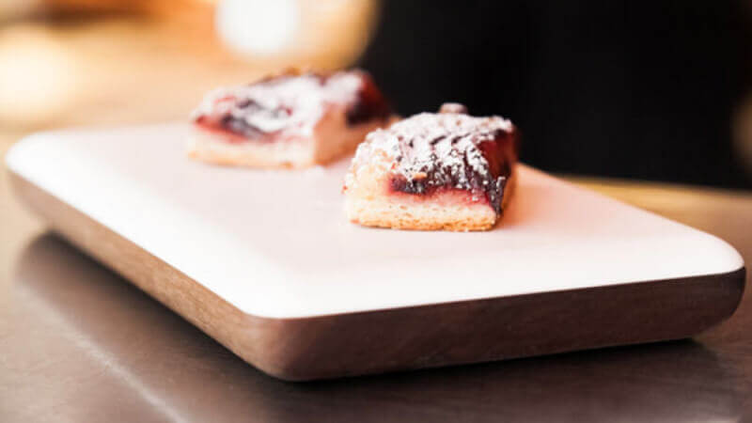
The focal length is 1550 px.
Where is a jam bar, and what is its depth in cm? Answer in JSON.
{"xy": [287, 119], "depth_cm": 67.9}
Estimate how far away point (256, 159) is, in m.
0.670
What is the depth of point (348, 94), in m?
0.721
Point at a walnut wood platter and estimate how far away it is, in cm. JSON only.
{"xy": [368, 276], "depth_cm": 51.0}
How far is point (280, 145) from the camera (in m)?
0.669
